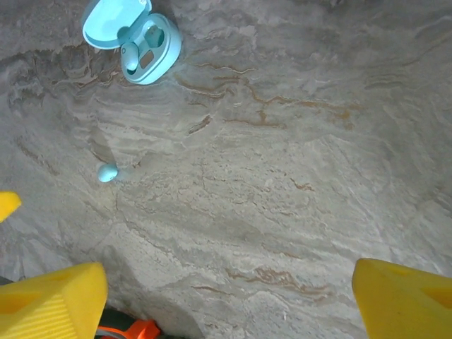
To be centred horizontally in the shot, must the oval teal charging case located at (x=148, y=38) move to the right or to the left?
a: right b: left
a: right
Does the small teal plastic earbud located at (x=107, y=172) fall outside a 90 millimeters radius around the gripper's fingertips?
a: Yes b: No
a: Yes
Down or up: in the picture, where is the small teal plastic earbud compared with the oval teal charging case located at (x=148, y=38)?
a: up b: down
b: down
